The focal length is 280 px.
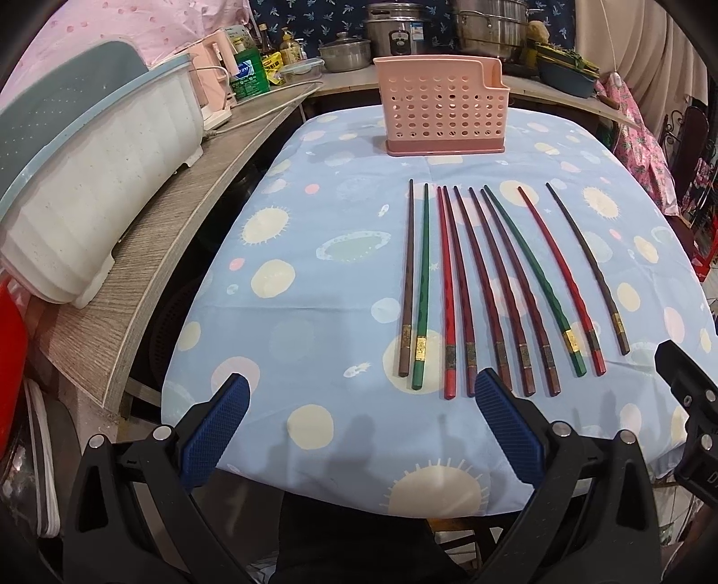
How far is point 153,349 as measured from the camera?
1.569 feet

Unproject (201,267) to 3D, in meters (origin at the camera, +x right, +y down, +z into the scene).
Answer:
(-0.400, -0.059, 0.613)

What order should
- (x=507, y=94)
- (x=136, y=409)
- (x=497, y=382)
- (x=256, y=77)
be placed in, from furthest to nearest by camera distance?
1. (x=256, y=77)
2. (x=507, y=94)
3. (x=136, y=409)
4. (x=497, y=382)

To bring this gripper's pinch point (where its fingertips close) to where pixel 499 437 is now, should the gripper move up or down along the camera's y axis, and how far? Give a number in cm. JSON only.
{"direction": "down", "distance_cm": 2.0}

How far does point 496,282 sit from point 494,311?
0.108 feet

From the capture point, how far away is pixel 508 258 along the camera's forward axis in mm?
234

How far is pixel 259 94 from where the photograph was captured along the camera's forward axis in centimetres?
62.5

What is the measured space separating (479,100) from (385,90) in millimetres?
129

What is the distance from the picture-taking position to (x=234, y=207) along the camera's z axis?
1.869 ft

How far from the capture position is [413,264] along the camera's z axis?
0.248m

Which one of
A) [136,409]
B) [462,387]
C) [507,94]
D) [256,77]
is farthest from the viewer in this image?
[256,77]

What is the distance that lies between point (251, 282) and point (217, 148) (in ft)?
0.948

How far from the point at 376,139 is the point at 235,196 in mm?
341

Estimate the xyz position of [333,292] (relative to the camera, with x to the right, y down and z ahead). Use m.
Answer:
(-0.024, 0.001, 0.245)

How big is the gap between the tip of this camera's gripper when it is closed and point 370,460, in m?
0.084

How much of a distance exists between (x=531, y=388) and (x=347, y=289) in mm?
173

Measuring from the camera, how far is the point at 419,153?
357 mm

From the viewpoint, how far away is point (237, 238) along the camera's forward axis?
316 millimetres

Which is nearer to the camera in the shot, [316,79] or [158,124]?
[158,124]

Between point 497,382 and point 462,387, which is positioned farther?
point 462,387

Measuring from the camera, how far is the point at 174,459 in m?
0.055

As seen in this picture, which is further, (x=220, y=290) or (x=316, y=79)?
(x=316, y=79)

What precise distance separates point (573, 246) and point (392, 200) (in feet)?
0.701

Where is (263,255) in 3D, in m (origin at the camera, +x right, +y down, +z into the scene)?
(-0.107, -0.040, 0.290)

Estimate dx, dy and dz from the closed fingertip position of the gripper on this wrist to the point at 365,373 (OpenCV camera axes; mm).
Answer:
(4, 26, 67)

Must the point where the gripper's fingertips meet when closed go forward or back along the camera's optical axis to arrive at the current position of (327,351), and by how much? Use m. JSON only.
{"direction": "forward", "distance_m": 0.082}

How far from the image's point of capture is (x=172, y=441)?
59 millimetres
